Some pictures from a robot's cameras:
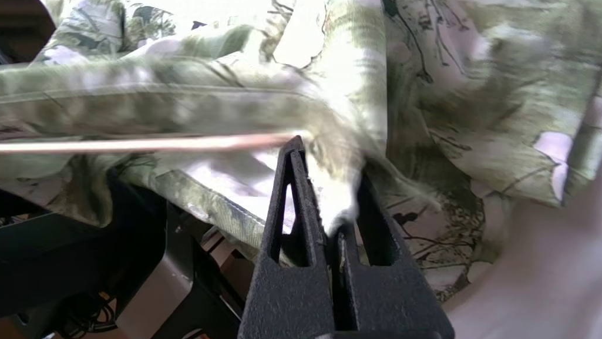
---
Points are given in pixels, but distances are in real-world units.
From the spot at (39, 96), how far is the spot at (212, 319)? roughly 34.7 cm
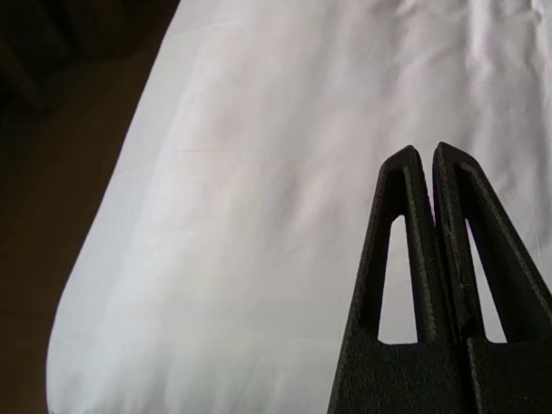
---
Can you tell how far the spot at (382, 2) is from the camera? roughly 55.9 cm
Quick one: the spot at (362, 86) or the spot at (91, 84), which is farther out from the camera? the spot at (91, 84)
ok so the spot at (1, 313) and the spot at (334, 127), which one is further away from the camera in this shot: the spot at (1, 313)
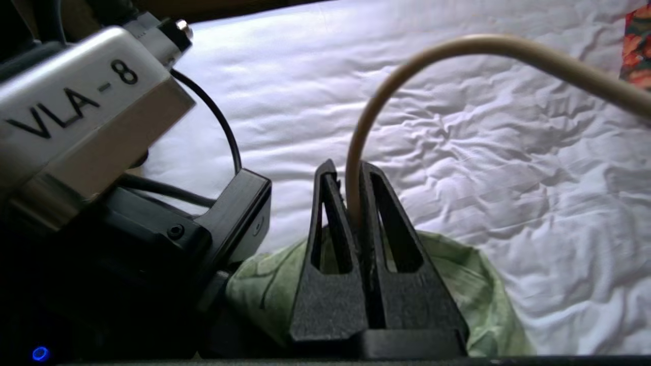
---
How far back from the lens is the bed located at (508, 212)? roughly 54.9 cm
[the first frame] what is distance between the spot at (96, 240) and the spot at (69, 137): roughly 26.2 cm
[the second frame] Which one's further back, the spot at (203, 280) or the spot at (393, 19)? the spot at (393, 19)
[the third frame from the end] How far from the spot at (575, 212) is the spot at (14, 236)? roughly 44.1 cm
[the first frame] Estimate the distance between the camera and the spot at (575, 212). roughly 21.8 cm
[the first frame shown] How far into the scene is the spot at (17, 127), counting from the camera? roughly 16.8 cm
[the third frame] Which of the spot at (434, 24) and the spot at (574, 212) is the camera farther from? the spot at (434, 24)
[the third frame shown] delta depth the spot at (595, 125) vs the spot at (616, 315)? roughly 13.4 cm
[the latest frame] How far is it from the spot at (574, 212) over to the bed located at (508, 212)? roughly 11.7 cm
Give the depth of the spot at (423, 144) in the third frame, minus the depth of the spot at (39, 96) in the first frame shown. 43.7 cm
